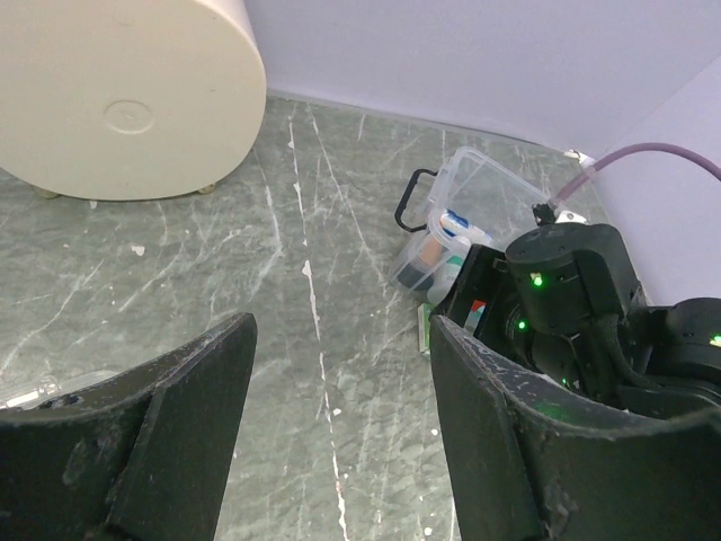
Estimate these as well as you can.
Depth-wise, the surface at column 171, row 431 or the surface at column 175, row 251: which comes first?
the surface at column 171, row 431

Distance of the surface at column 175, row 251 relative to the surface at column 272, row 96?
11.6in

distance camera the surface at column 439, row 131
29.4in

Checking: how far is the surface at column 290, row 342 from my camera right now?
18.2in

Which has the larger depth value, the surface at column 421, row 408 or the surface at column 535, row 452?
the surface at column 421, row 408

